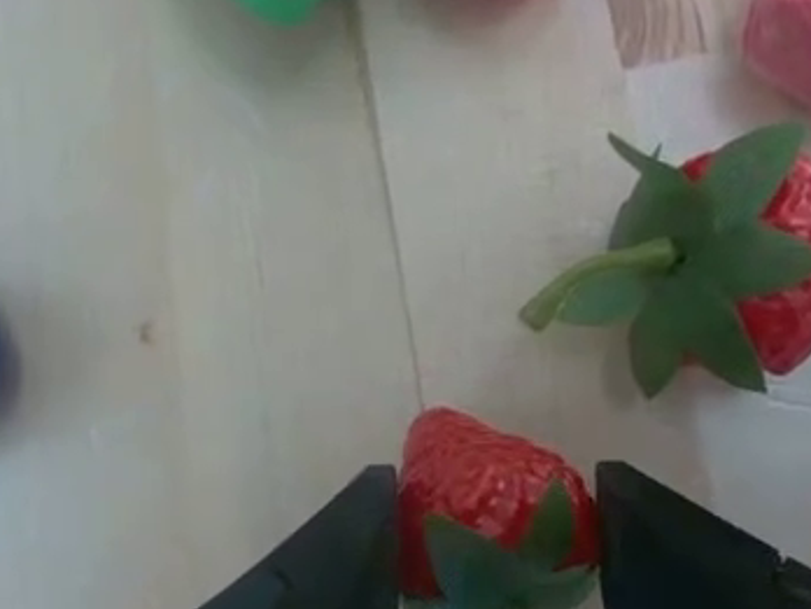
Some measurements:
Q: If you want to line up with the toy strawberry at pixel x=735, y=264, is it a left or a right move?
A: right
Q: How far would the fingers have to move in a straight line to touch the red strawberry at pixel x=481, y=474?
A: 0.4 inches
